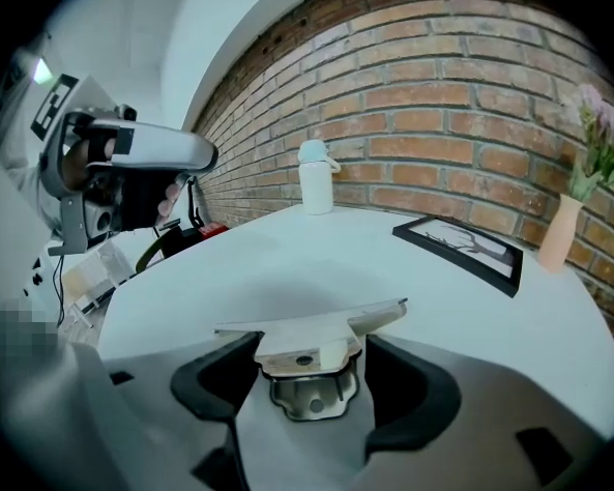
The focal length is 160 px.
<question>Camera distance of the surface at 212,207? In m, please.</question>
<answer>1.421 m</answer>
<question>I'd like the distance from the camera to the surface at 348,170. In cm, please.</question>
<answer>39.3 cm</answer>
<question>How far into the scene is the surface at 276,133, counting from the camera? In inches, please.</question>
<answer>19.7 in</answer>
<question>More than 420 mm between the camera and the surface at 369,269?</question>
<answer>no</answer>
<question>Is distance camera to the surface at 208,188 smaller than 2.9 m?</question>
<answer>yes</answer>
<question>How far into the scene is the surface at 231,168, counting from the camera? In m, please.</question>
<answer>0.836 m</answer>
